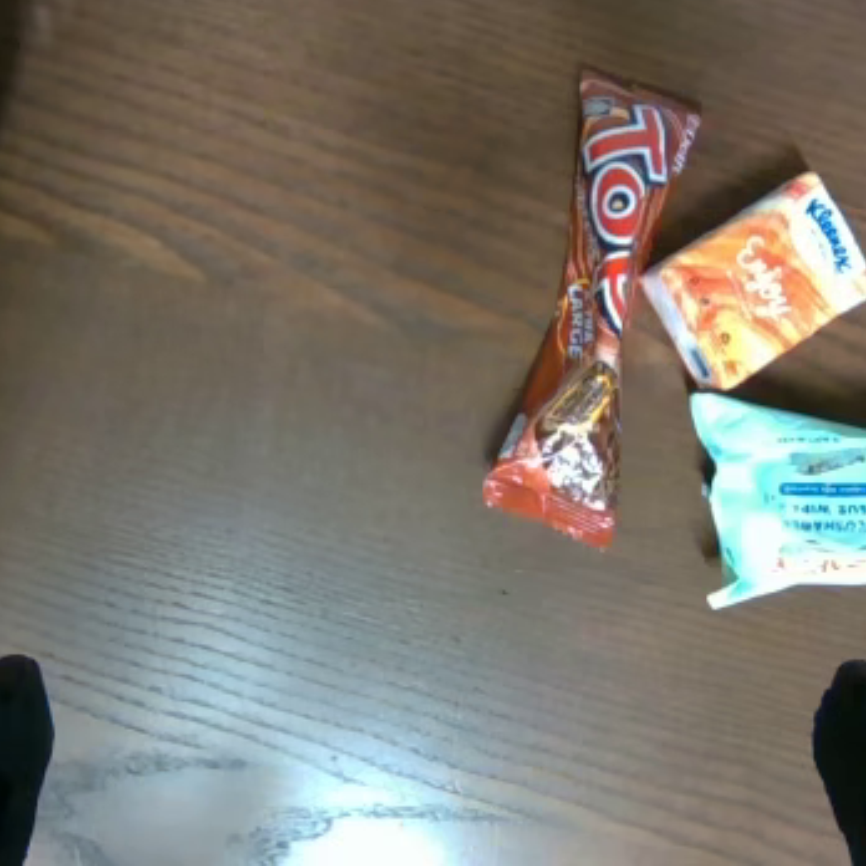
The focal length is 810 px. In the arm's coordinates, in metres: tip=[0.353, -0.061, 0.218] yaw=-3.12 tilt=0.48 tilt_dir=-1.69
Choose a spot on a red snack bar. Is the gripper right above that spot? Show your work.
Red snack bar: pixel (553, 476)
Going straight down, the gripper lands at: (386, 513)
Gap right in the image ≈ 0.061 m
Gap up in the image ≈ 0.017 m
Image right, in the arm's axes = (cos(yaw), sin(yaw)) = (cos(-3.12), sin(-3.12)) = (-1.000, -0.022)
Image up, in the arm's axes = (-sin(yaw), cos(yaw)) = (0.022, -1.000)
Move = gap right × image right + gap up × image up = 0.061 × (-1.000, -0.022) + 0.017 × (0.022, -1.000) = (-0.061, -0.018) m
New position = tip + move = (0.353, -0.061) + (-0.061, -0.018) = (0.292, -0.079) m
Distance to move = √((-0.061)² + (-0.018)²) = 0.064 m
Lined up (within 0.02 m)? 0.064 ≥ 0.02, so no
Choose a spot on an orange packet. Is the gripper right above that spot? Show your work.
Orange packet: pixel (747, 292)
Going straight down, the gripper lands at: (386, 513)
Gap right in the image ≈ 0.132 m
Gap up in the image ≈ 0.085 m
Image right, in the arm's axes = (cos(yaw), sin(yaw)) = (cos(-3.12), sin(-3.12)) = (-1.000, -0.022)
Image up, in the arm's axes = (-sin(yaw), cos(yaw)) = (0.022, -1.000)
Move = gap right × image right + gap up × image up = 0.132 × (-1.000, -0.022) + 0.085 × (0.022, -1.000) = (-0.130, -0.088) m
New position = tip + move = (0.353, -0.061) + (-0.130, -0.088) = (0.223, -0.149) m
Distance to move = √((-0.130)² + (-0.088)²) = 0.157 m
Lined up (within 0.02 m)? 0.157 ≥ 0.02, so no
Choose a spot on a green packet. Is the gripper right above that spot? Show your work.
Green packet: pixel (847, 501)
Going straight down, the gripper lands at: (386, 513)
Gap right in the image ≈ 0.163 m
Gap up in the image ≈ 0.008 m
Image right, in the arm's axes = (cos(yaw), sin(yaw)) = (cos(-3.12), sin(-3.12)) = (-1.000, -0.022)
Image up, in the arm's axes = (-sin(yaw), cos(yaw)) = (0.022, -1.000)
Move = gap right × image right + gap up × image up = 0.163 × (-1.000, -0.022) + 0.008 × (0.022, -1.000) = (-0.163, -0.012) m
New position = tip + move = (0.353, -0.061) + (-0.163, -0.012) = (0.190, -0.073) m
Distance to move = √((-0.163)² + (-0.012)²) = 0.163 m
Lined up (within 0.02 m)? 0.163 ≥ 0.02, so no
